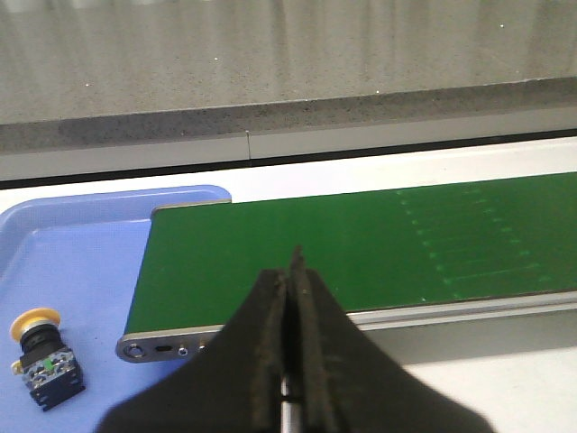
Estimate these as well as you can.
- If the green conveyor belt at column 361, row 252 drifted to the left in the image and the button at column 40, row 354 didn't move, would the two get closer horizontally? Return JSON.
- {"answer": "yes"}
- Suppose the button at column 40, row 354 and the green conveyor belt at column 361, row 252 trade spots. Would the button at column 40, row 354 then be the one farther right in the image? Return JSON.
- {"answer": "yes"}
